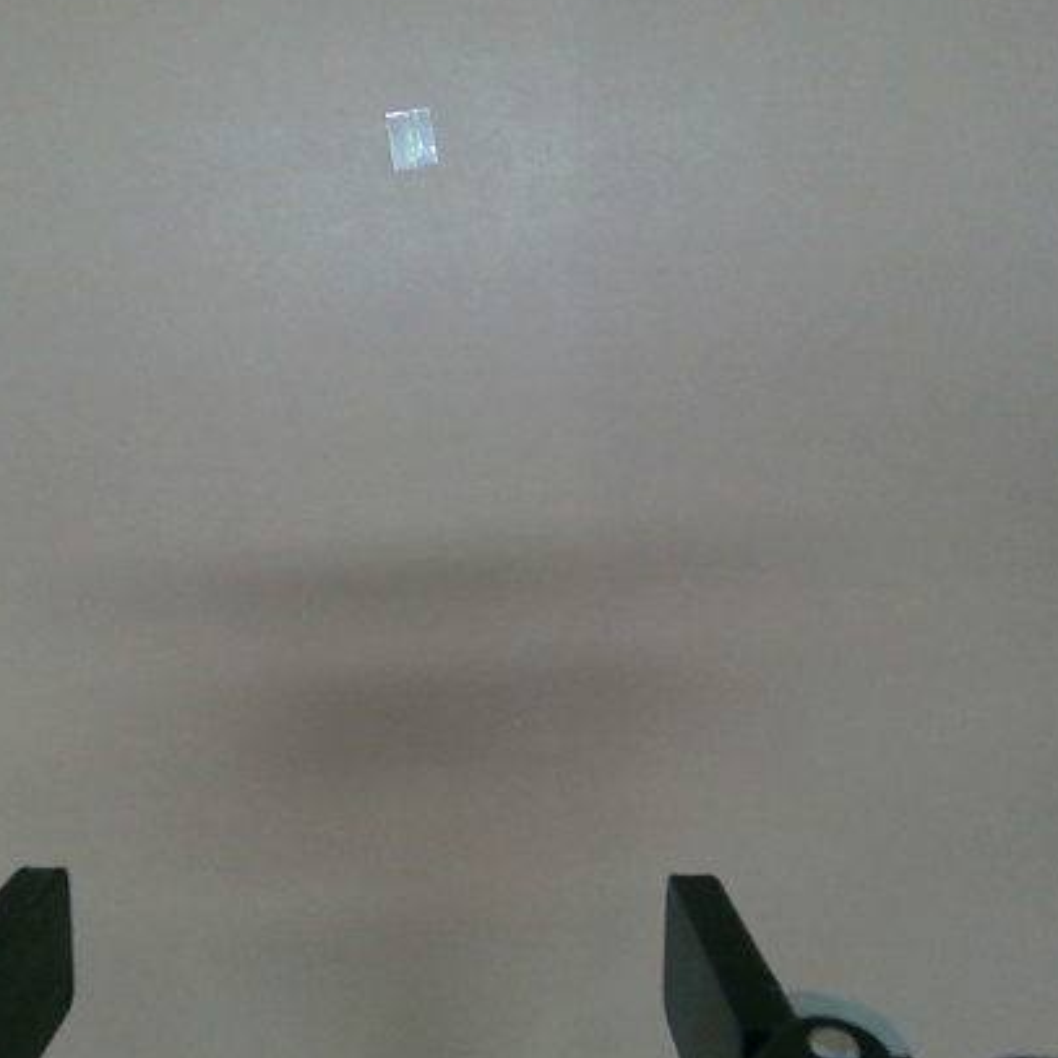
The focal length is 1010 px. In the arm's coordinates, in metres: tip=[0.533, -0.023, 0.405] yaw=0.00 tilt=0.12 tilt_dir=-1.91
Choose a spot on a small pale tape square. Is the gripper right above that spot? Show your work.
Small pale tape square: pixel (415, 136)
Going straight down, the gripper lands at: (446, 475)
Gap right in the image ≈ -0.014 m
Gap up in the image ≈ 0.181 m
Image right, in the arm's axes = (cos(yaw), sin(yaw)) = (cos(0.00), sin(0.00)) = (1.000, 0.000)
Image up, in the arm's axes = (-sin(yaw), cos(yaw)) = (0.000, 1.000)
Move = gap right × image right + gap up × image up = -0.014 × (1.000, 0.000) + 0.181 × (0.000, 1.000) = (-0.014, 0.181) m
Target = tip + move = (0.533, -0.023) + (-0.014, 0.181) = (0.519, 0.158) m
Length of the move = √((-0.014)² + 0.181²) = 0.182 m
Lined up (within 0.02 m)? 0.182 ≥ 0.02, so no
